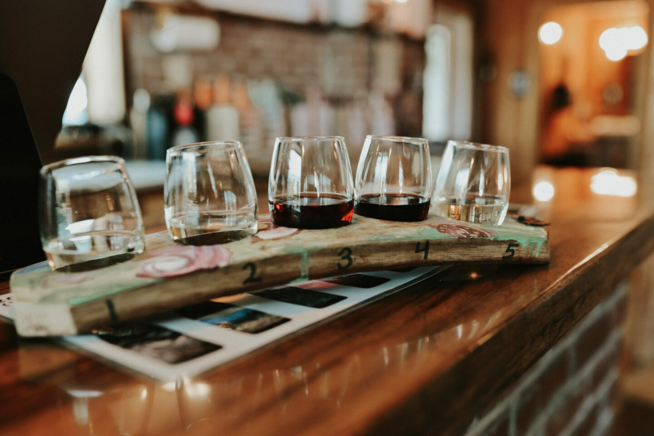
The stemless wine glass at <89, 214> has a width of 7.8 centimeters.
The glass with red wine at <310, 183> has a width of 7.7 centimeters.
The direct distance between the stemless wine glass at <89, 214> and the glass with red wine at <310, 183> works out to 20.2 centimeters.
